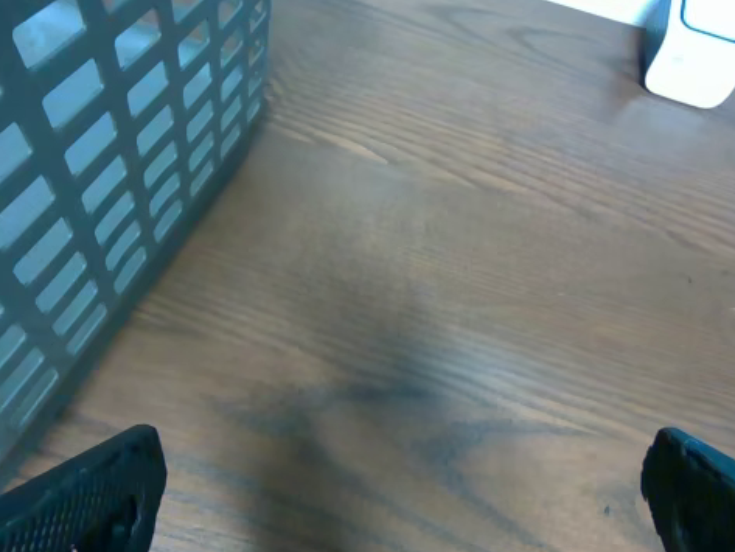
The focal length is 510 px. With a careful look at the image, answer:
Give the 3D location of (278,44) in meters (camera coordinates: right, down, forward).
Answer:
(-0.078, -0.207, 0.457)

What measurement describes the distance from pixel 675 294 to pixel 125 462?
1.281ft

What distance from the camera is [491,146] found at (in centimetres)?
42.2

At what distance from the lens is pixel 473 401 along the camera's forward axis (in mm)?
302

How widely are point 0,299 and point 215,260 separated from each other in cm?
15.2

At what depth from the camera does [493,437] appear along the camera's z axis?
292mm

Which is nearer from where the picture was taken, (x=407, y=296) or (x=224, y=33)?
(x=224, y=33)

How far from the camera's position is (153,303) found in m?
0.308

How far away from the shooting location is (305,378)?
297 millimetres

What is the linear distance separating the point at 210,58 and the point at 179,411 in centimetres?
18.2

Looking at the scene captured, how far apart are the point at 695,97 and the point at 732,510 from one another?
54.5cm

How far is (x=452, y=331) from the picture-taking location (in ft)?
1.066

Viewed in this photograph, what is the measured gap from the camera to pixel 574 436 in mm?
299

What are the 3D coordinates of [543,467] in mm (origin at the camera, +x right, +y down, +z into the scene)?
(103, 111, 286)

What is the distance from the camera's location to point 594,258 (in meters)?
0.373

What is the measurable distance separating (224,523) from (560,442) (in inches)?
7.58

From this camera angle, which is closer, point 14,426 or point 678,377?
point 14,426

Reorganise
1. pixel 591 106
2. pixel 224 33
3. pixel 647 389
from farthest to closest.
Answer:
pixel 591 106
pixel 647 389
pixel 224 33

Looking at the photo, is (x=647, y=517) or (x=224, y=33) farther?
(x=647, y=517)

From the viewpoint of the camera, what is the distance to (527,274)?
0.358 m

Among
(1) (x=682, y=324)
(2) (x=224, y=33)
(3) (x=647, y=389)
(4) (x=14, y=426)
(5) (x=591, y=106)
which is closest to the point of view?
(4) (x=14, y=426)

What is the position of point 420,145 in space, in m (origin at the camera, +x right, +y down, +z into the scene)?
(0.044, -0.107, 0.411)

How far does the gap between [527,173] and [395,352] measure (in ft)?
0.663
